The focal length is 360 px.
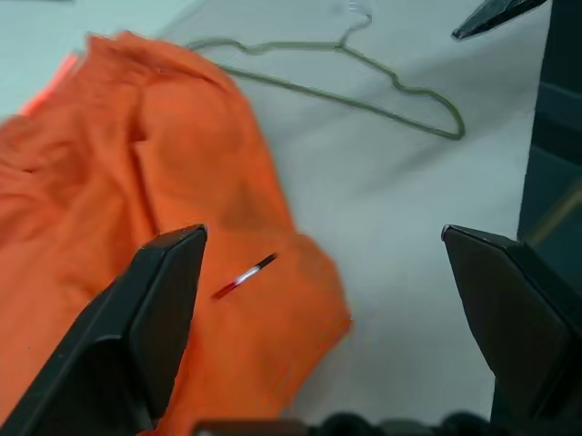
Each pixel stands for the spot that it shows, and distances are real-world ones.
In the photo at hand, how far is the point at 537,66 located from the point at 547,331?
0.369 metres

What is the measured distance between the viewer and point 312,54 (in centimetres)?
37.0

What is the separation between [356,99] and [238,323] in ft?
0.766

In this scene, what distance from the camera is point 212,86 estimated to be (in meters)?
0.265

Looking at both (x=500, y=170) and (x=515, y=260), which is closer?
(x=515, y=260)

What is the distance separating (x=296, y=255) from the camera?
0.189 metres

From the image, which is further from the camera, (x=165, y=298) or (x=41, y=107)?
(x=41, y=107)

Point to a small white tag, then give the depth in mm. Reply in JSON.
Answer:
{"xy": [243, 277], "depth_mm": 176}

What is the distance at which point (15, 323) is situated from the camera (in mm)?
189

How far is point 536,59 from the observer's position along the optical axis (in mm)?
342

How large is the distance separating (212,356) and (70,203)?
0.155 metres

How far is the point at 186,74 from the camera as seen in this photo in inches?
10.92

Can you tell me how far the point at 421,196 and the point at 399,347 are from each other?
10.8cm

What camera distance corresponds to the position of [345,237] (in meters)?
0.229

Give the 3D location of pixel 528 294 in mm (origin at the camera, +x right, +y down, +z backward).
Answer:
(46, 15, -68)

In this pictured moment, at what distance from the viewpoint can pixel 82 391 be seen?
57 mm

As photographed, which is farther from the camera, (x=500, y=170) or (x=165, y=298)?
(x=500, y=170)

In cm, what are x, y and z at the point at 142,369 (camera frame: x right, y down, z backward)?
(-2.6, 2.7, -6.3)
